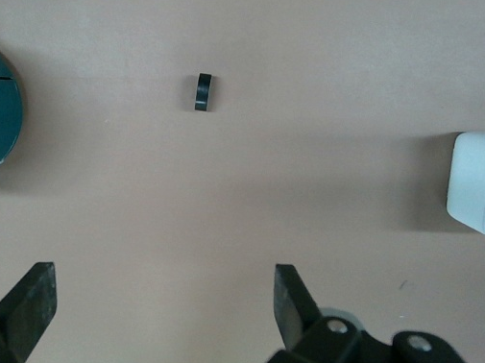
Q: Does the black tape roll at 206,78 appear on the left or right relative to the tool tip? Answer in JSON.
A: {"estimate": "right"}
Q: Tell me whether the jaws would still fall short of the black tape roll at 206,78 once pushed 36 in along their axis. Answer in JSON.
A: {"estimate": false}
